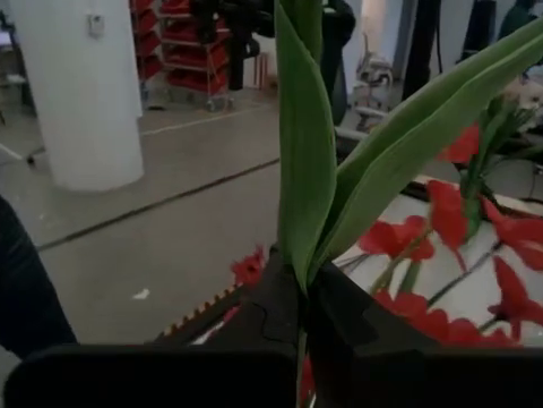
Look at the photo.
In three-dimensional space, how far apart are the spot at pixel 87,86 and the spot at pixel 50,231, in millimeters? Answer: ~992 millimeters
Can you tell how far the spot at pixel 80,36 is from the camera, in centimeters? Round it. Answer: ~230 centimeters
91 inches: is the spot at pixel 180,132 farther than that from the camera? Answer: Yes
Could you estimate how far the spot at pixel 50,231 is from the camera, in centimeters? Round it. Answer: ~225 centimeters
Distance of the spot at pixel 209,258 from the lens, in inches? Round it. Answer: ~83 inches
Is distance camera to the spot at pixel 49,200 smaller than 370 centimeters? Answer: Yes
